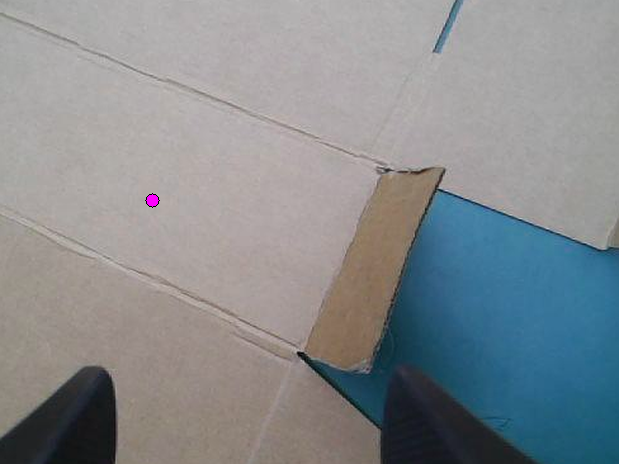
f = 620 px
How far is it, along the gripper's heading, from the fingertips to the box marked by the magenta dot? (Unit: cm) 21.3 centimetres
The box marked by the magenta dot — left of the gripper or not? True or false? true
